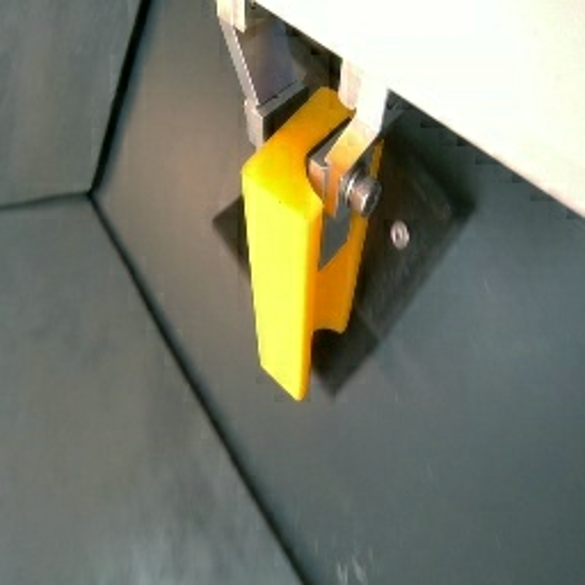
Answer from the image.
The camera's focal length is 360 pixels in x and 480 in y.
The nearer to the camera, of the point at (145, 483) and the point at (375, 126), is the point at (375, 126).
Taking depth into account, the point at (375, 126) and the point at (321, 220) are 28 mm apart.
Looking through the camera, the point at (321, 220) is about 121 mm away.
